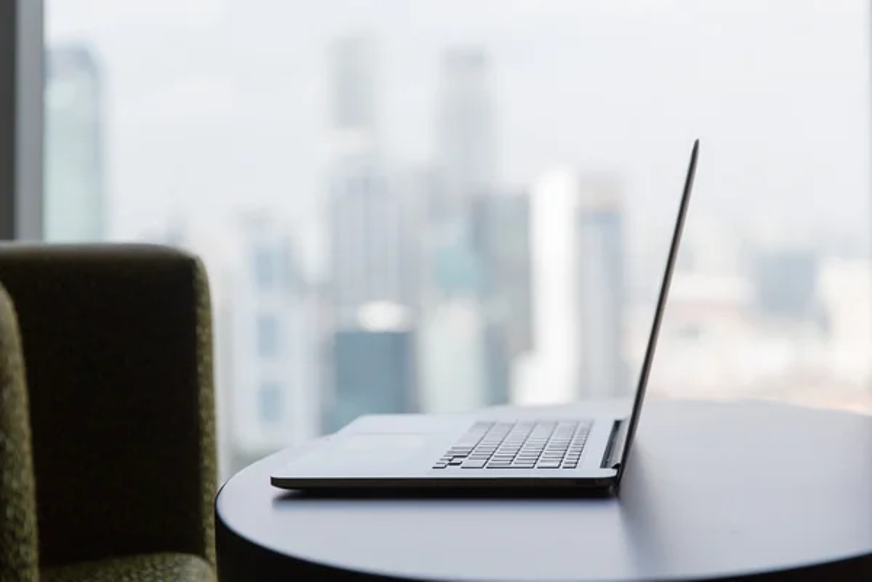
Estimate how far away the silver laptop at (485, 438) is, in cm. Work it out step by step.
Opposite edges: (270, 484), (700, 147)
Real size ~ 35.6 cm
Size in the image = sqrt((700 - 270)**2 + (484 - 147)**2) = 546 px
Focal length ~ 1050 px
Distance = focal length * real size / size in the image = 1050 * 35.6 / 546 = 68.5 cm
